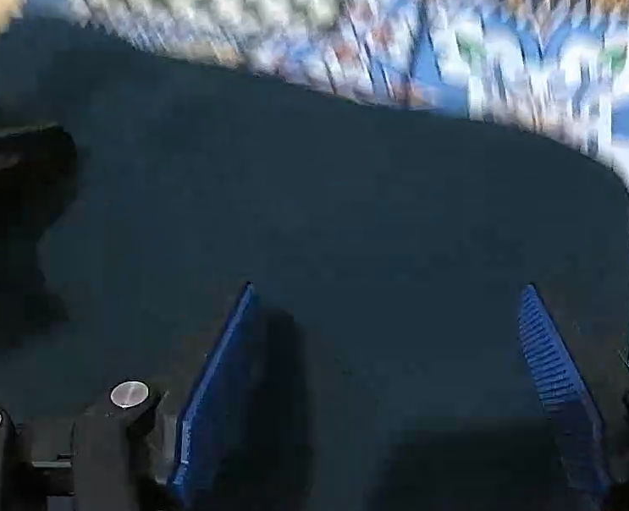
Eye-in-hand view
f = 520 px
Operator: Work out whether point (240,30) or point (118,172) is the more distant one.
Robot: My answer is point (240,30).
Operator: Work out whether point (565,105) or point (470,236) is the more distant one.
Robot: Point (565,105) lies farther out.
Operator: Seen from the camera, which is farther off, point (197,447) or point (438,386)?
Robot: The farther one is point (438,386).
